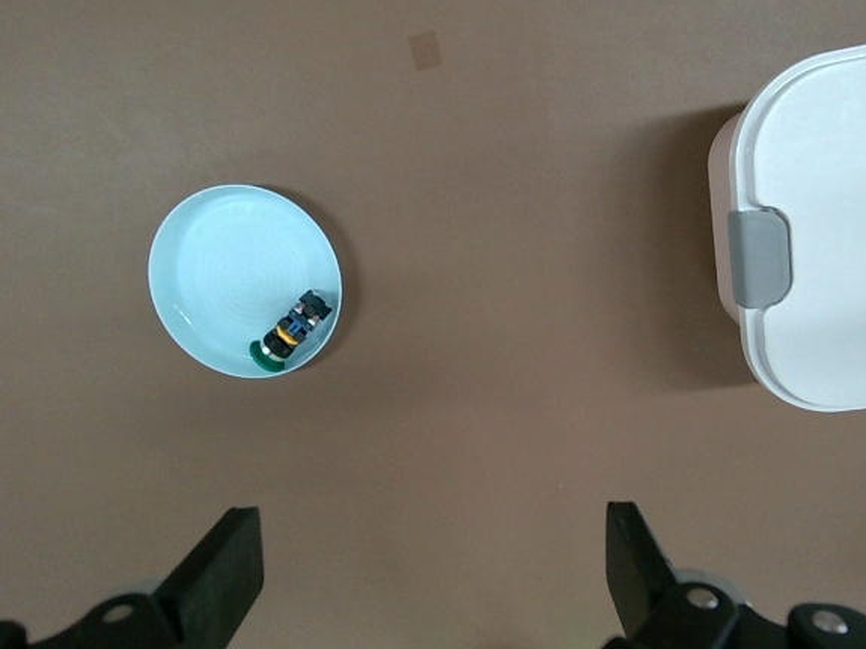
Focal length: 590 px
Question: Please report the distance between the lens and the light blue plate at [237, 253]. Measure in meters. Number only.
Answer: 0.558

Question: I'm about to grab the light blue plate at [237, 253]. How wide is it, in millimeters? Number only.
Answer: 188

